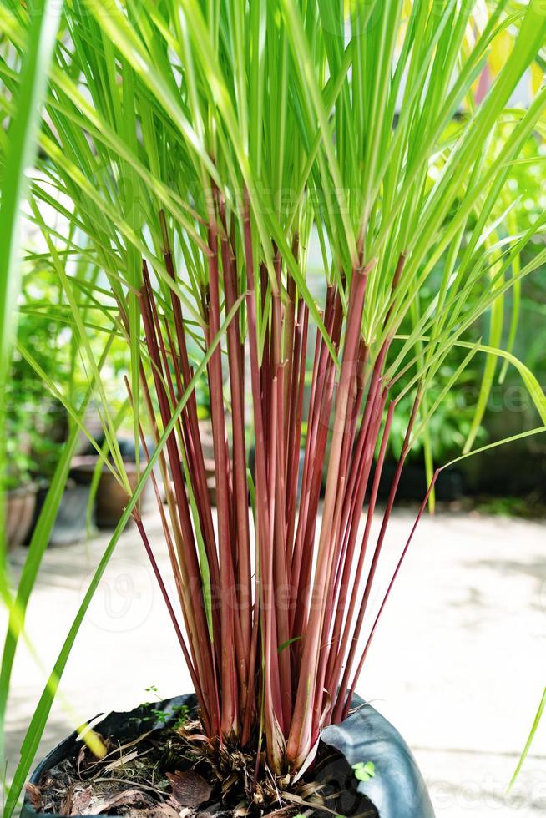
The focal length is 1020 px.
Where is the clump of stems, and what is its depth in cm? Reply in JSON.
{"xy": [280, 537], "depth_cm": 89.6}
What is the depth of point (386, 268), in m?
0.90
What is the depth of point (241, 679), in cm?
92.9
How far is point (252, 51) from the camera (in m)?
0.83
